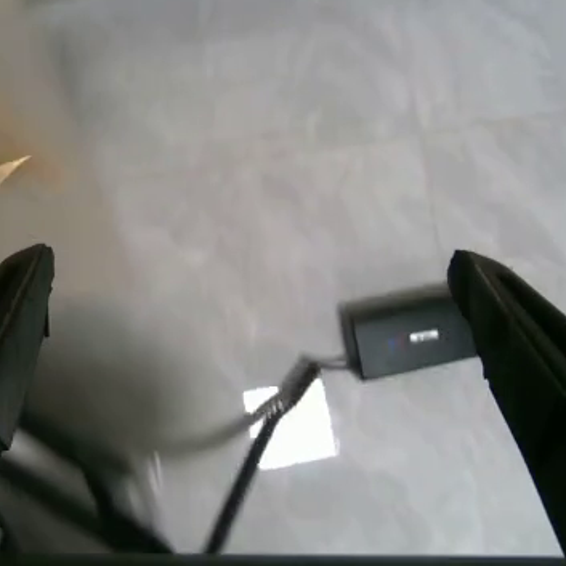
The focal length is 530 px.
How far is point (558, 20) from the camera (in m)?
0.799
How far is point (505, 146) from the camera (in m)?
0.789
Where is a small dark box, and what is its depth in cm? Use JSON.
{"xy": [404, 327], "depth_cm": 72.7}
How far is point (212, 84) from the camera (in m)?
0.771
